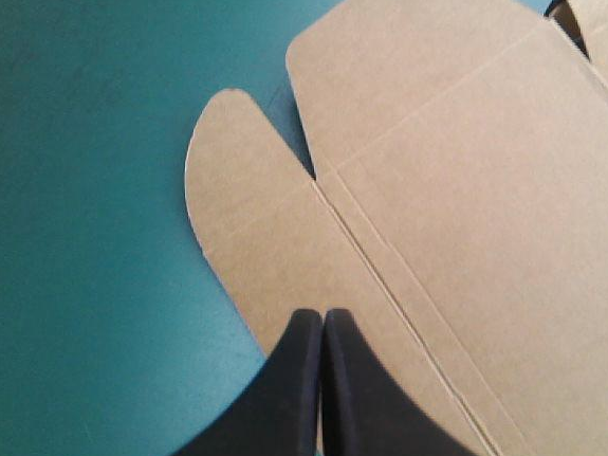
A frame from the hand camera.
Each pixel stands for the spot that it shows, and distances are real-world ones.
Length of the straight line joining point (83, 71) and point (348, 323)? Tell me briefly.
About 39.0cm, straight-line.
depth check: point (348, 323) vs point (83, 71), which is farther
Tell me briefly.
Point (83, 71) is further.
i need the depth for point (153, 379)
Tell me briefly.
The camera is 37.1cm from point (153, 379).
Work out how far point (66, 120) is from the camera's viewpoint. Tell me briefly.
Approximately 41.1cm.
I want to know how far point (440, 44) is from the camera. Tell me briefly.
It's roughly 36.7cm from the lens.
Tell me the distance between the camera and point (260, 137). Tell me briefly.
It's roughly 39.7cm from the lens.
